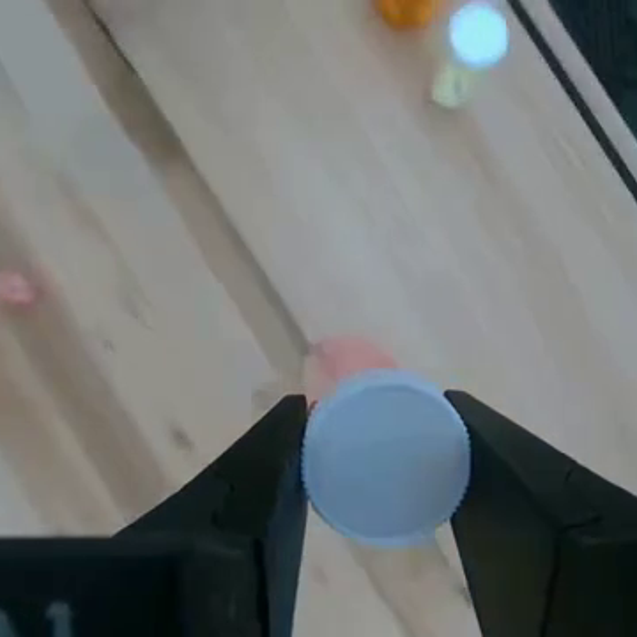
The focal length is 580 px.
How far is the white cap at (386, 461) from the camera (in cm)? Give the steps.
Actual size ≈ 2.6 cm
Endpoints: (386, 370), (386, 545)
Size in the image = 545 - 370 = 175 px
Depth = focal length × actual size / size in the image = 580 × 2.6 / 175 = 8.6 cm
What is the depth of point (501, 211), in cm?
31.9
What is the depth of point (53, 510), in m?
0.361
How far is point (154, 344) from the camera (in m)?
0.364
